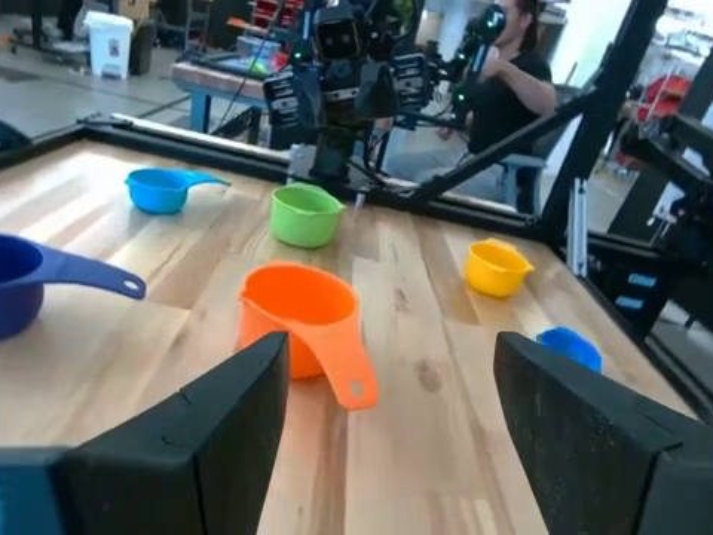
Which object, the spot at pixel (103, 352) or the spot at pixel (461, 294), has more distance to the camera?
The spot at pixel (461, 294) is deeper.
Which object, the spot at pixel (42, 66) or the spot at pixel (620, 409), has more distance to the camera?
The spot at pixel (42, 66) is deeper.
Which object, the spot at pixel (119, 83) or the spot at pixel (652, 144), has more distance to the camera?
The spot at pixel (119, 83) is deeper.
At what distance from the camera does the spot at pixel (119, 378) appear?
About 0.309 metres.
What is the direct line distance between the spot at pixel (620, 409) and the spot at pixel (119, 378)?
Looks like 0.311 metres.
